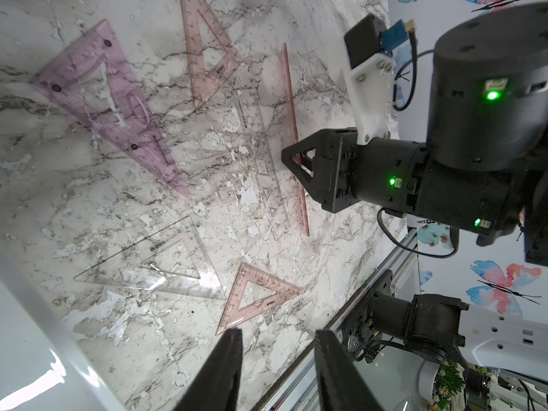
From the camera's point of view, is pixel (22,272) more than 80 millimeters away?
Yes.
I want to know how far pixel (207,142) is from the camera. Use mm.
222 millimeters.
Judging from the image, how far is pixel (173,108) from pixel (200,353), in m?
0.209 meters.
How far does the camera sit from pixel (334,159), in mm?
190 millimeters.
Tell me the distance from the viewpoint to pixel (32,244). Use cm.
14.2 centimeters.
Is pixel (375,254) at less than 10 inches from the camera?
No.
